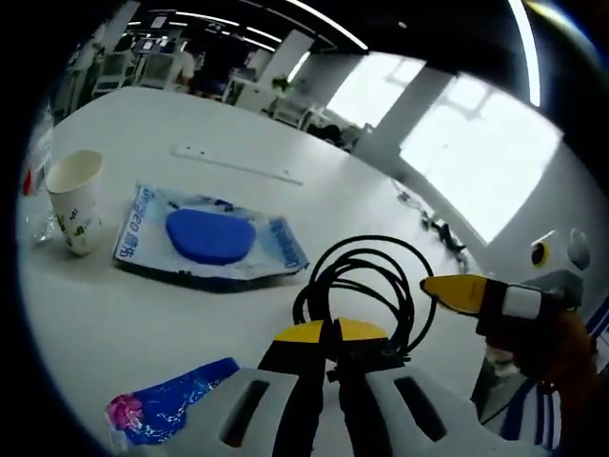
<question>For this image, determine the depth of the surface at (437,391). Tell me briefly.</question>
<answer>Roughly 0.04m from the viewpoint.</answer>
<question>Estimate depth: the surface at (441,109). Tell me briefly.</question>
<answer>Looks like 2.00m.</answer>
<question>Estimate depth: the surface at (242,260). Tell me briefly.</question>
<answer>0.20m.</answer>
<question>I need to know which is nearer the camera, the surface at (324,97) or the surface at (359,99). Tell me briefly.</question>
<answer>Closer: the surface at (359,99)</answer>
<question>I'm wondering how far the surface at (380,86) is from the surface at (441,109). Tell me briefly.</question>
<answer>1.36m or so.</answer>
<question>From where this photo was taken, how far away is the surface at (380,86)? Tell me briefly.</question>
<answer>2.78m.</answer>
<question>Need depth of the surface at (181,368) from the camera. Tell me briefly.</question>
<answer>Depth: 0.10m.</answer>
